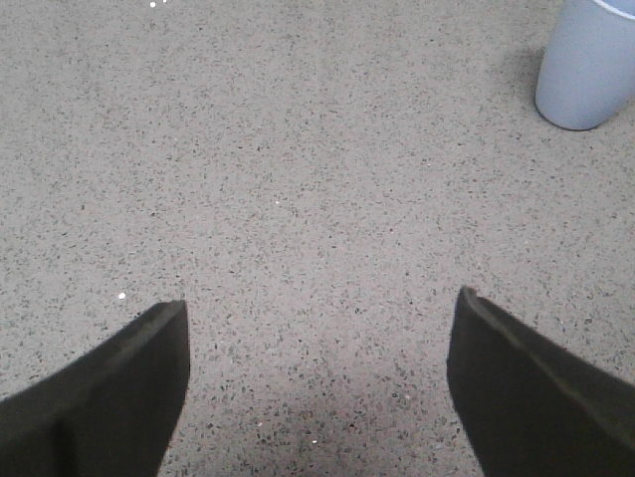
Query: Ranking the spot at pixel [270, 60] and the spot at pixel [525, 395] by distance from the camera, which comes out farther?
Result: spot at pixel [270, 60]
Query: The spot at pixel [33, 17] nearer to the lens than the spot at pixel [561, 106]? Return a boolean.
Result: false
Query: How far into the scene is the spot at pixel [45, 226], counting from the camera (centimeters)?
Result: 32.7
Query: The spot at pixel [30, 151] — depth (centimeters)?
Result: 35.9
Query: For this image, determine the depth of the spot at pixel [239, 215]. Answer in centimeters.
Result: 33.2
